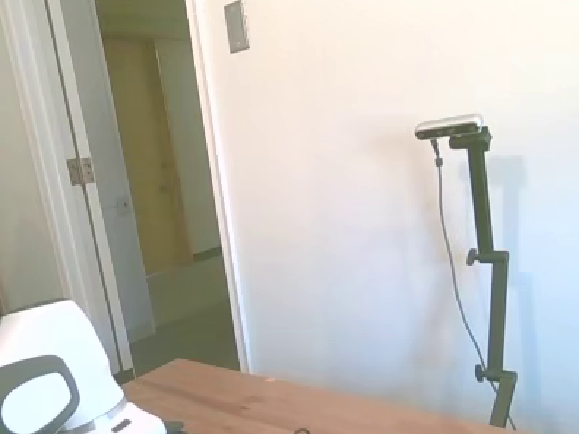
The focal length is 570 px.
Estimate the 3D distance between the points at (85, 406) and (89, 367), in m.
0.040
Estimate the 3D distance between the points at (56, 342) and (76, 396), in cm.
5.8
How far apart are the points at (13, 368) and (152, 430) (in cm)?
15.0
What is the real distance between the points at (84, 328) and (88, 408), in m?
0.083
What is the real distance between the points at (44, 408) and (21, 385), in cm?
3.2
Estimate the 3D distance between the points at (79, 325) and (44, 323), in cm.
3.7
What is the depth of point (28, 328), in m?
0.563
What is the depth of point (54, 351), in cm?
56.7
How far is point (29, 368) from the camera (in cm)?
52.8
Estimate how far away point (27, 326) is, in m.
0.564
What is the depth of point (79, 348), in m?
0.589
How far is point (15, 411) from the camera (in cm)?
50.8
